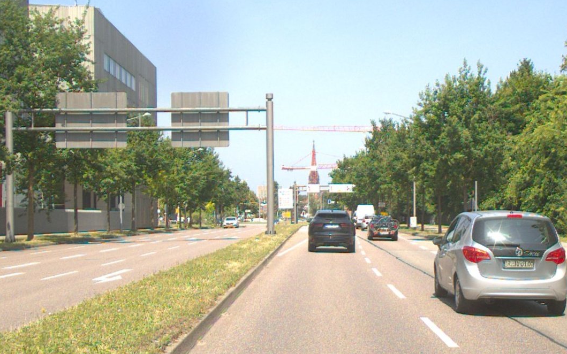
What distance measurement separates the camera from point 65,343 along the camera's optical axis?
8.26 metres

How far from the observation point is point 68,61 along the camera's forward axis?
51454 mm

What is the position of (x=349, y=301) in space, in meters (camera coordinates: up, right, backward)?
(-2.06, 1.15, -14.91)

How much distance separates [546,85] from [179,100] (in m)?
32.7

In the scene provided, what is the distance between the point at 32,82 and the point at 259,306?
39.1 meters

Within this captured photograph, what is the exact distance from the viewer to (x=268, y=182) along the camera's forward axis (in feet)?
161

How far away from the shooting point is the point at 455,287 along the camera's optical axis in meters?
14.3

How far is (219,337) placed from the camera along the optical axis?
34.6 ft

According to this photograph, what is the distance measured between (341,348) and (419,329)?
2052mm

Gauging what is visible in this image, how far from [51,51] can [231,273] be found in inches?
1419

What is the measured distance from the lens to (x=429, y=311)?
13.4m

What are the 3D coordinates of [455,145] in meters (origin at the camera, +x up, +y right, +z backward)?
(1.75, 9.84, -49.06)

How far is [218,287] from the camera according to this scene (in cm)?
1444

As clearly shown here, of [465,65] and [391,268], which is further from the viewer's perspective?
[465,65]

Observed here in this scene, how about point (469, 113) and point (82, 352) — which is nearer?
point (82, 352)

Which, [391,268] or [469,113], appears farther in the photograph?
[469,113]

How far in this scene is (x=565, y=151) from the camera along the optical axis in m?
61.6

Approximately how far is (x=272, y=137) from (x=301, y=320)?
37.4m

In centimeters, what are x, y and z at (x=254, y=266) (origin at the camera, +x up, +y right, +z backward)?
(-213, -73, -2162)

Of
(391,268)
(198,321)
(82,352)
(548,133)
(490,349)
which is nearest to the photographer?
(82,352)

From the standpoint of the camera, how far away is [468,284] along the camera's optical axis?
12.8 m

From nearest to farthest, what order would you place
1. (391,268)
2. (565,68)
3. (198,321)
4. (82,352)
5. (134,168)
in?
(82,352) → (198,321) → (391,268) → (134,168) → (565,68)

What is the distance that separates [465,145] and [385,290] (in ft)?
112
